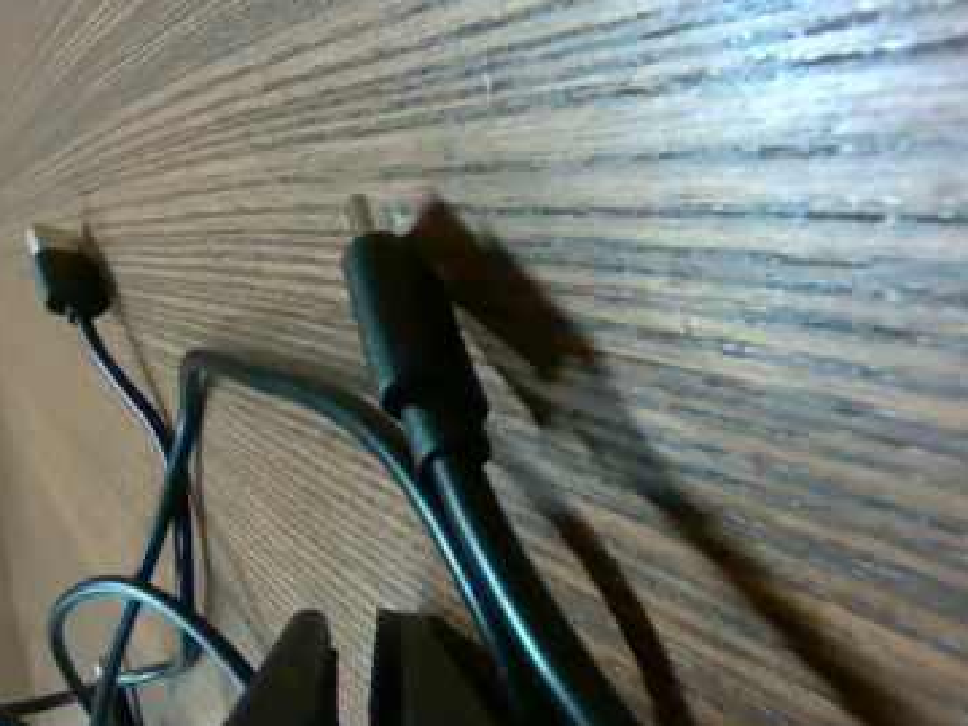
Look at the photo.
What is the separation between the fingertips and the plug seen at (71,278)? Measured at the fingertips, my distance to the plug seen at (71,278) is 13.3 cm.
